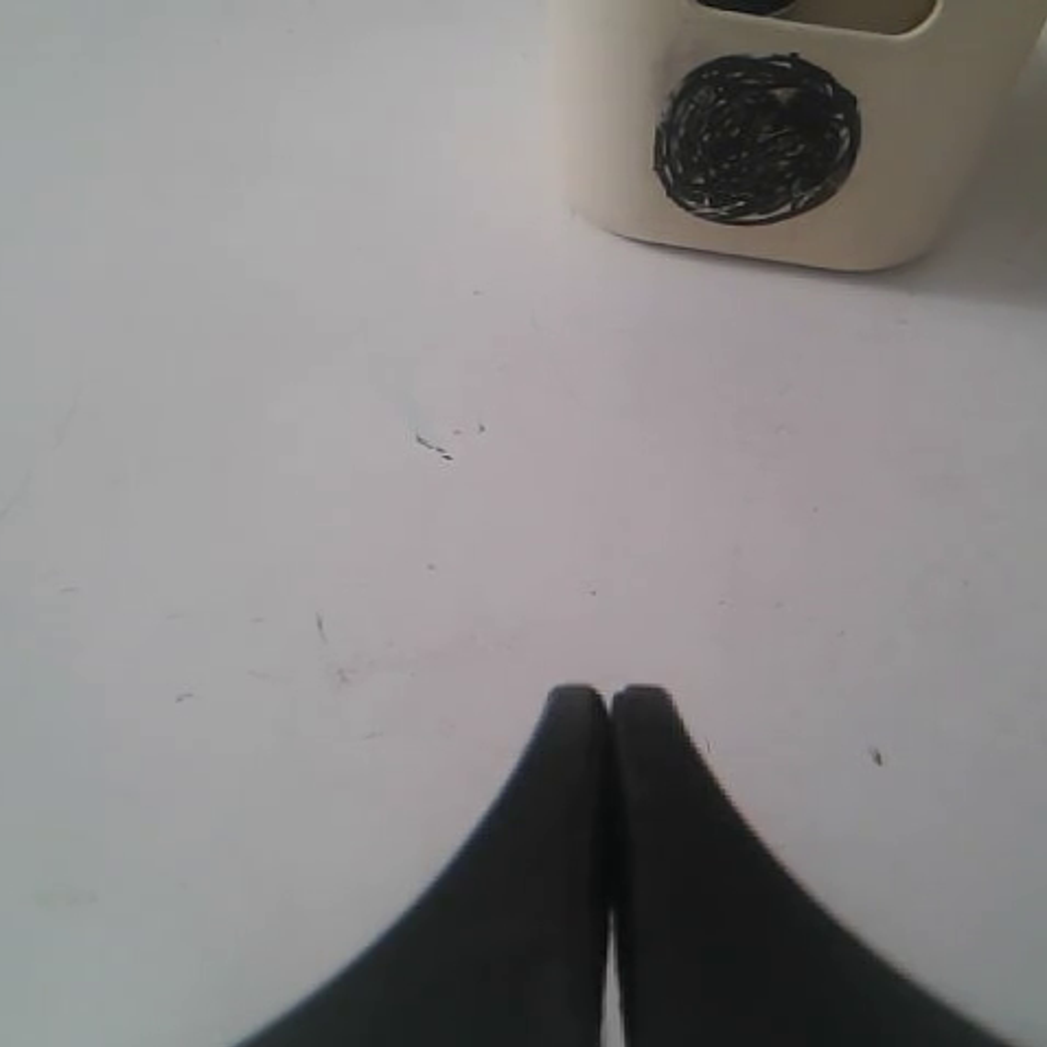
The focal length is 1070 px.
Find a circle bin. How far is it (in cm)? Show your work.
Pixel: (794, 132)
Endpoints: (559, 134), (986, 134)
Size in pixels = 986 - 559 = 427 px
Real size ≈ 11.1 cm
Distance = focal length * real size / size in pixels = 1070 * 11.1 / 427 = 27.8 cm
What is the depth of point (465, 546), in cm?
24.8
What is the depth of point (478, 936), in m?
0.07
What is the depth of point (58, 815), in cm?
20.3
